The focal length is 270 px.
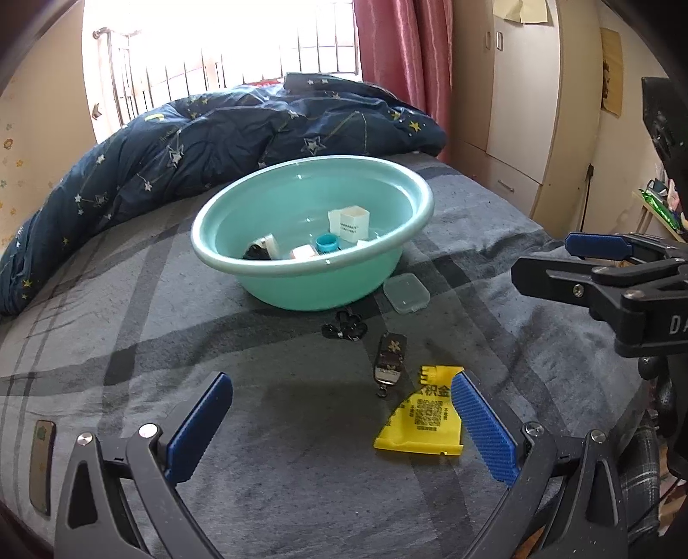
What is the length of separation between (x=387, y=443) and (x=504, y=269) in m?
0.263

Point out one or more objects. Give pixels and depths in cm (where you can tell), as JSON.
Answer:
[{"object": "small black cord", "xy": [344, 329]}, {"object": "teal basin", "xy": [413, 189], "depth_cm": 28.2}, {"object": "wardrobe", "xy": [525, 108], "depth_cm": 64.1}, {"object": "clear plastic case", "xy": [406, 293]}, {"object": "dark key pouch", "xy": [389, 359], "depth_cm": 21.5}, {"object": "dark blue star-print duvet", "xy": [241, 133], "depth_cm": 51.7}]

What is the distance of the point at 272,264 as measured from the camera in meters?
0.185

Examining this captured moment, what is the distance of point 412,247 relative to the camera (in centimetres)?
33.9

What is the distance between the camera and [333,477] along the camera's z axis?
15.8cm

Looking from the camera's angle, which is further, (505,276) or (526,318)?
(505,276)

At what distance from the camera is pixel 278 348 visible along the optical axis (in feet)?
0.804

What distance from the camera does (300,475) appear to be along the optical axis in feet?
0.526

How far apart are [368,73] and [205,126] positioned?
2.800 feet

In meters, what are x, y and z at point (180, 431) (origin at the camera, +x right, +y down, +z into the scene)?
(-0.051, 0.043, 0.066)

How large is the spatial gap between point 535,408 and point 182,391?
32.4cm

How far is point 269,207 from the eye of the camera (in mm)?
365

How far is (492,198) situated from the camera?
41.3 cm

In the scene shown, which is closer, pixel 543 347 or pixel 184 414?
pixel 184 414

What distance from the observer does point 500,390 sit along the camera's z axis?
190mm

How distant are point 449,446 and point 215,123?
734mm

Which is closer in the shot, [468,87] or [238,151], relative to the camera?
[238,151]

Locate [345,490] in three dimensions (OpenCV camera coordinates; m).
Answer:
(0.005, 0.135, 0.150)
